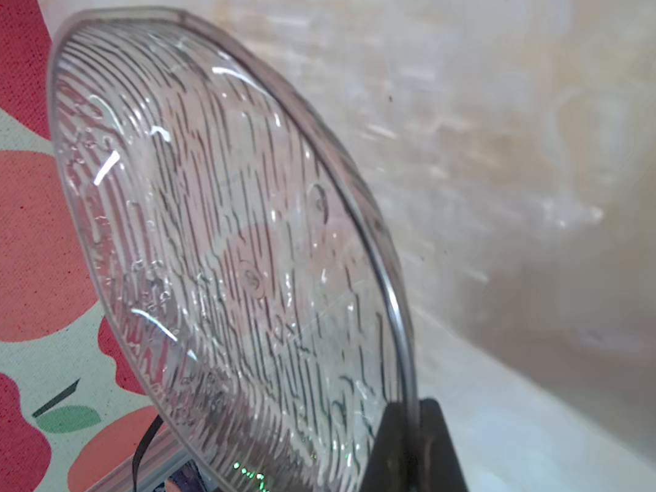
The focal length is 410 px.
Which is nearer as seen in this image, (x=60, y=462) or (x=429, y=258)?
(x=429, y=258)

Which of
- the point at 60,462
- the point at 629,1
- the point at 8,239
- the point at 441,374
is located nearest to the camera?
the point at 629,1

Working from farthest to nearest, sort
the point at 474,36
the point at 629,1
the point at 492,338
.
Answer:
1. the point at 492,338
2. the point at 474,36
3. the point at 629,1

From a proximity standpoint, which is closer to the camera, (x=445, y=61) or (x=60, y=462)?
(x=445, y=61)

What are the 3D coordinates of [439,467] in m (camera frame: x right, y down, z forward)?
(0.020, 0.036, 0.074)

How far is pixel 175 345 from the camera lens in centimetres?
19.5

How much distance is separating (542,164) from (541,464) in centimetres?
7.8

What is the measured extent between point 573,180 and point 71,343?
56.6 cm

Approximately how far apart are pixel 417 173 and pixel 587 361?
54mm

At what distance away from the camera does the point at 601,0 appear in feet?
0.170

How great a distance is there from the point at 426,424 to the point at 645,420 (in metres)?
0.044

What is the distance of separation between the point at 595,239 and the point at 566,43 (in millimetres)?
34

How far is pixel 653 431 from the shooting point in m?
0.076

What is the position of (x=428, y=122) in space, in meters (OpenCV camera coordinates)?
(0.023, -0.026, 0.088)

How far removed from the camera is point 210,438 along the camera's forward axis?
187 millimetres

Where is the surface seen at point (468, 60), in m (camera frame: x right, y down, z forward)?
(0.028, -0.034, 0.074)

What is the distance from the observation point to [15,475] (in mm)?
551

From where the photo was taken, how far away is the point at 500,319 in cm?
9.6

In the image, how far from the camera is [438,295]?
110 mm

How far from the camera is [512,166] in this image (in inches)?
2.99

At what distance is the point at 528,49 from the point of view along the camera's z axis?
6.4cm

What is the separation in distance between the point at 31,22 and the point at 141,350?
1.082 feet

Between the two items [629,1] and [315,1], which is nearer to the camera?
[629,1]
